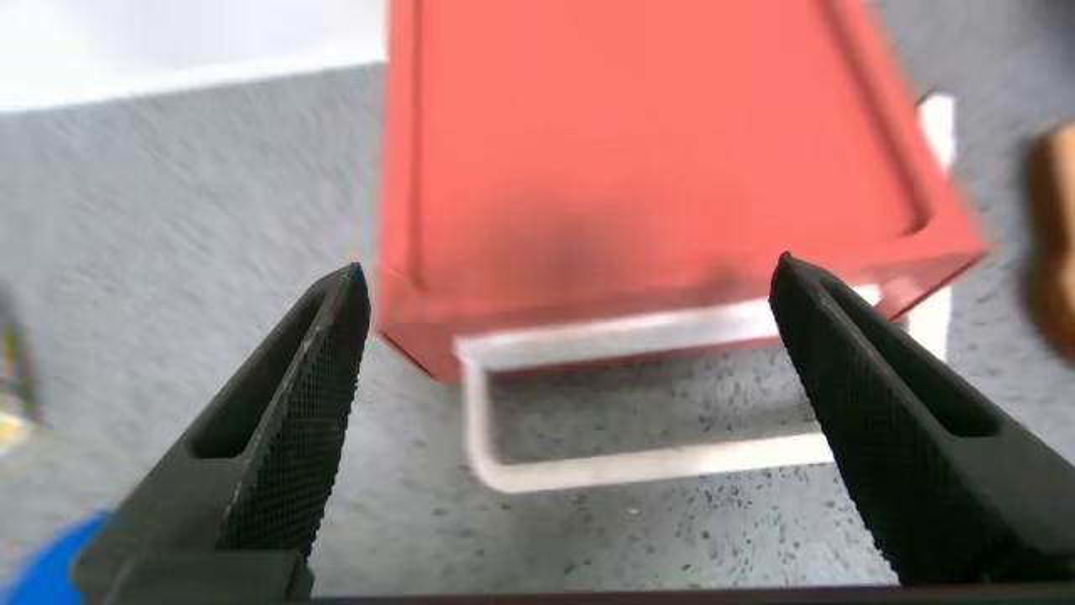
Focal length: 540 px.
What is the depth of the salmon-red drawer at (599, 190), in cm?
18.7
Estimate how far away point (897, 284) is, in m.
0.185
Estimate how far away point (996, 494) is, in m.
0.065
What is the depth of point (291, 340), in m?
0.093
